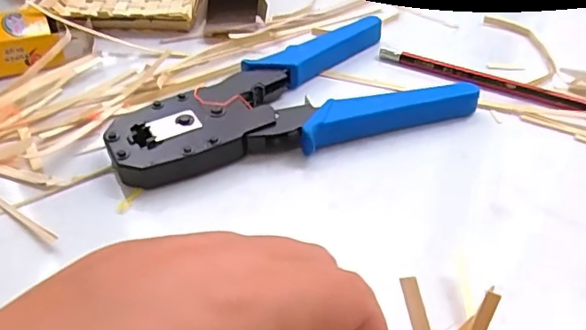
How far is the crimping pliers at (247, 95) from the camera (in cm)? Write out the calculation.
Opposite edges: (115, 172), (476, 85)
Real size parallel to the image plane ≈ 21.2 cm
Size in pixels = √((476 − 115)² + (172 − 85)²) = 371 px
Focal length ≈ 530 px
Depth = focal length × real size / size in pixels = 530 × 21.2 / 371 = 30.3 cm
